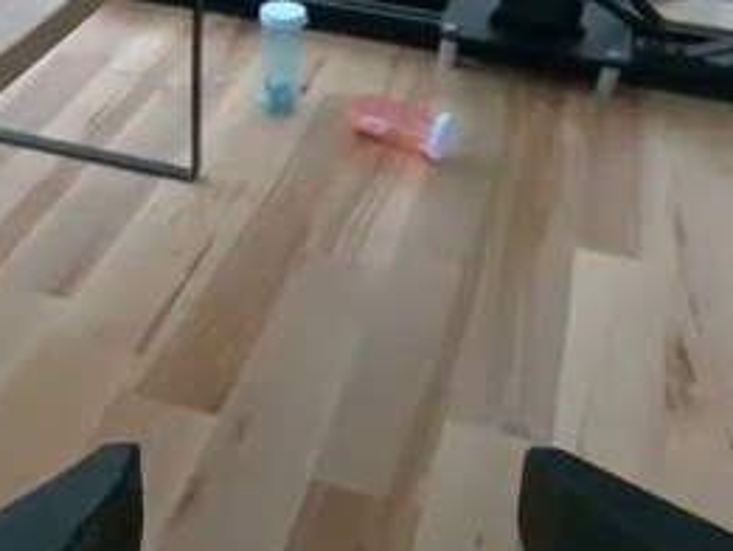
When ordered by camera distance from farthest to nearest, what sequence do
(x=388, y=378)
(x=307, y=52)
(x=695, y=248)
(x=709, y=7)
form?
(x=709, y=7) > (x=307, y=52) > (x=695, y=248) > (x=388, y=378)

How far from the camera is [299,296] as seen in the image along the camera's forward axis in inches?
16.84

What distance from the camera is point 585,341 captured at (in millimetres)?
424

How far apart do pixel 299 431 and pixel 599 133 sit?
0.312 meters

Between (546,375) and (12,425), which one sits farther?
(546,375)

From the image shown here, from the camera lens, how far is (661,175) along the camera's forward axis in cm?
54.7

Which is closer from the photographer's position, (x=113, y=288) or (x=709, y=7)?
(x=113, y=288)

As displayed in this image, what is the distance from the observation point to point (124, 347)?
38.7cm

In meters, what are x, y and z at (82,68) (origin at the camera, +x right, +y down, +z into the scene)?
(-0.186, -0.134, 0.586)

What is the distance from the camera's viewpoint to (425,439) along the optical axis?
1.201 ft

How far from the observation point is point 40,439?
1.122 ft

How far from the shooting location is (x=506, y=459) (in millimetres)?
363

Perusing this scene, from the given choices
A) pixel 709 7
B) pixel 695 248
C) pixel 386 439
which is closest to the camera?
pixel 386 439

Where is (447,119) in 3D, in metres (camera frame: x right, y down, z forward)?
(0.044, -0.087, 0.526)

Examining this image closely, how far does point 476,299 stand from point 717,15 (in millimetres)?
377

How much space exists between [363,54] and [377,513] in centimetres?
38.5

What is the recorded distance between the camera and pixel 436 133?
1.726ft

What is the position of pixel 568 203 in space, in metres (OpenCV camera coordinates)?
(0.108, -0.038, 0.513)

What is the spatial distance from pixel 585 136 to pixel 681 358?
0.639 feet

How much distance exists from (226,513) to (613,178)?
0.318m

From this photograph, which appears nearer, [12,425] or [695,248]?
[12,425]

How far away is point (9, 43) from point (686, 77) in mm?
469

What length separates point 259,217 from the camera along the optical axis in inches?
18.67
